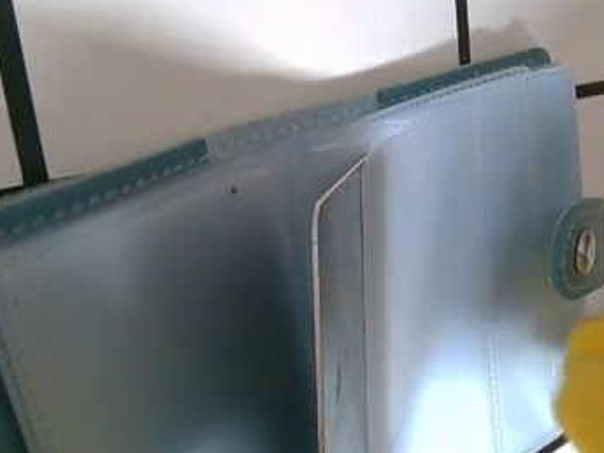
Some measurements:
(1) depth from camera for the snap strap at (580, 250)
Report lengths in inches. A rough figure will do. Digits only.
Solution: 6
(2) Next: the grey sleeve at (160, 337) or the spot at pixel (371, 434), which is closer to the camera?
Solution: grey sleeve at (160, 337)
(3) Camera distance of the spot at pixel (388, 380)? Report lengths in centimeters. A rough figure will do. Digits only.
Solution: 14
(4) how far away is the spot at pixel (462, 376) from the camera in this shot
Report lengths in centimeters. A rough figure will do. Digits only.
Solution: 15
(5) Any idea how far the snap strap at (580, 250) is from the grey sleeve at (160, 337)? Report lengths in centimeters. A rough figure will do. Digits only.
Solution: 9
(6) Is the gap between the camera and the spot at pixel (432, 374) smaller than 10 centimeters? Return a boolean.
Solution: false
